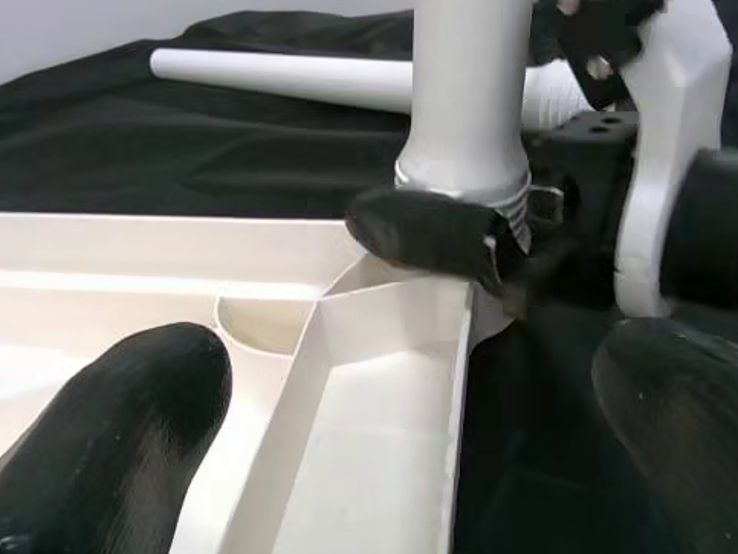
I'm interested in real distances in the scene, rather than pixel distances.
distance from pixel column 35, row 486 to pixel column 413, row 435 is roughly 143 mm
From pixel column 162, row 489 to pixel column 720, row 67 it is 180 mm.
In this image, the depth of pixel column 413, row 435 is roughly 189 mm.
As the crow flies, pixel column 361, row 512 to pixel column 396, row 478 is 14 mm.
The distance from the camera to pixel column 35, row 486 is 57 mm.
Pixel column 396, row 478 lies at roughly 178 mm from the camera.
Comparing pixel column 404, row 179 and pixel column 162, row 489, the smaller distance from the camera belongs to pixel column 162, row 489.
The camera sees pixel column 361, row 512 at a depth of 172 mm.
